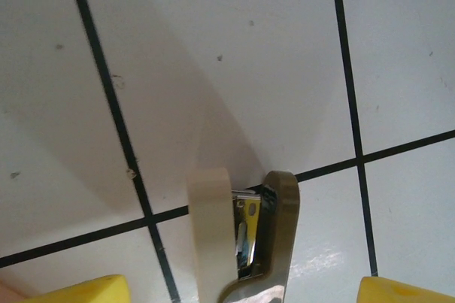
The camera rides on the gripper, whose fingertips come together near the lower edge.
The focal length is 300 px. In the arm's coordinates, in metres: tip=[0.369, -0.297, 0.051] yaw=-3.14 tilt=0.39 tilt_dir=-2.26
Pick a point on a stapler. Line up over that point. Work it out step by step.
Stapler: at (242, 259)
Where the gripper would land: (231, 267)
Offset right in the picture ≈ 0.006 m
Offset up in the picture ≈ 0.001 m
Picture right, in the arm's axes = (cos(yaw), sin(yaw)) = (cos(-3.14), sin(-3.14)) = (-1.000, -0.002)
Picture up, in the arm's axes = (-sin(yaw), cos(yaw)) = (0.002, -1.000)
Move = offset right * picture right + offset up * picture up = 0.006 * (-1.000, -0.002) + 0.001 * (0.002, -1.000) = (-0.006, -0.001) m
Target = tip + move = (0.369, -0.297) + (-0.006, -0.001) = (0.363, -0.298) m
Distance to move = sqrt((-0.006)^2 + (-0.001)^2) = 0.006 m
Lined up to begin with (within 0.02 m)? 0.006 < 0.02, so yes
